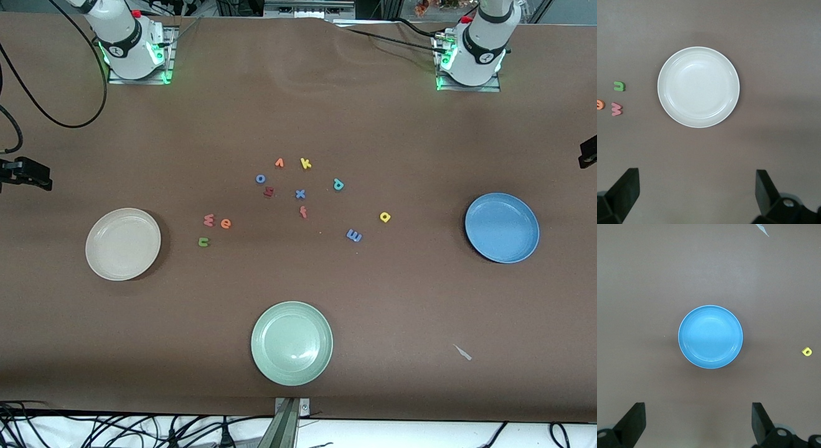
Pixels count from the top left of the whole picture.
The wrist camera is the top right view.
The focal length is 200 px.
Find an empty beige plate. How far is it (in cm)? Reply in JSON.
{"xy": [698, 86], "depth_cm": 50.0}
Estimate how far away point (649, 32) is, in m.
0.477
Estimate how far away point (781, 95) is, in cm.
50.2
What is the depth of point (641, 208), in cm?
59.4
